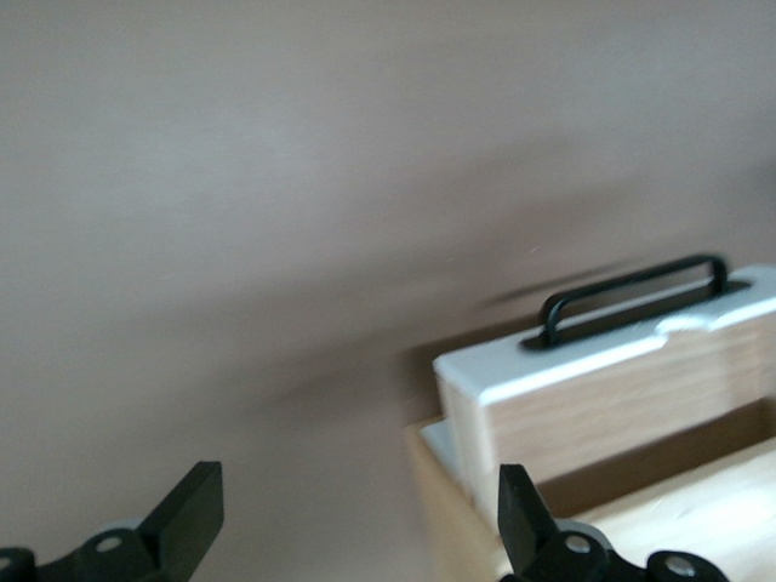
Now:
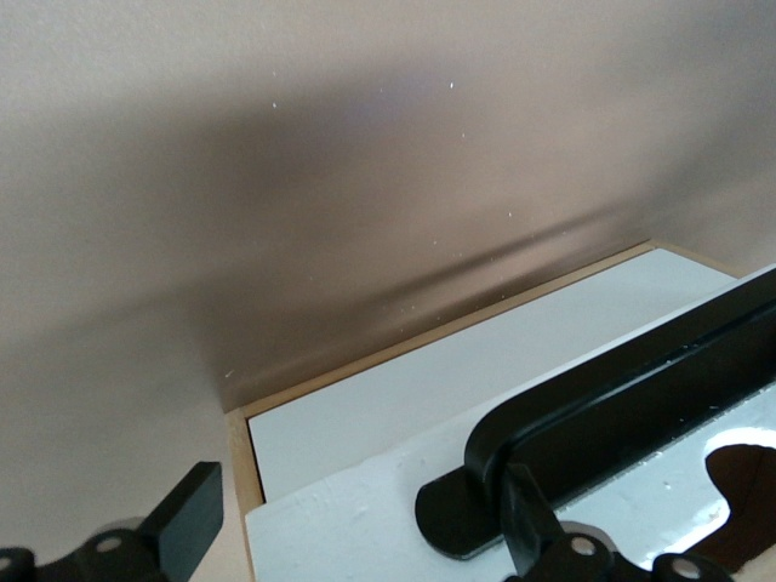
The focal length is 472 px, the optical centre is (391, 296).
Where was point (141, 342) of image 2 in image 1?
[371, 370]
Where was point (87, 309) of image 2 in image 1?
[353, 348]
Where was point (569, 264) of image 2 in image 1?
hidden
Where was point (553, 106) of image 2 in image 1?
[591, 256]
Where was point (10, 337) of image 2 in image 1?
[319, 358]
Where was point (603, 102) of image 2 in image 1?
[621, 254]
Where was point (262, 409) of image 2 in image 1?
[424, 421]
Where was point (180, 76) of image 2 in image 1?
[412, 242]
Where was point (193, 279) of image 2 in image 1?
[401, 338]
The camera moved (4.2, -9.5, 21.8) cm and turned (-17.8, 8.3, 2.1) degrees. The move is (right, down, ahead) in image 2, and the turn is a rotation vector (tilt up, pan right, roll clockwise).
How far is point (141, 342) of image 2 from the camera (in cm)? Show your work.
Match in image 1: (371, 370)
Lens distortion: small
Corrected for the turn = (371, 370) rotated by (17.8, -8.3, -2.1) degrees = (301, 224)
Parallax in x = 301 - 141 = 160 px
Pixels from centre = 301 - 391 = -90 px
Depth = (focal length * move right - pixels from centre * move ahead) / parallax = (472 * 4.2 - (-90) * 21.8) / 160 = (1982.4 - (-1962)) / 160 = 3944.4 / 160 = 24.7 cm
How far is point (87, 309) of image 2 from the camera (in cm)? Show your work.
Match in image 1: (353, 348)
Lens distortion: small
Corrected for the turn = (353, 348) rotated by (17.8, -8.3, -2.1) degrees = (281, 202)
Parallax in x = 281 - 87 = 194 px
Pixels from centre = 281 - 391 = -110 px
Depth = (focal length * move right - pixels from centre * move ahead) / parallax = (472 * 4.2 - (-110) * 21.8) / 194 = (1982.4 - (-2398)) / 194 = 4380.4 / 194 = 22.6 cm
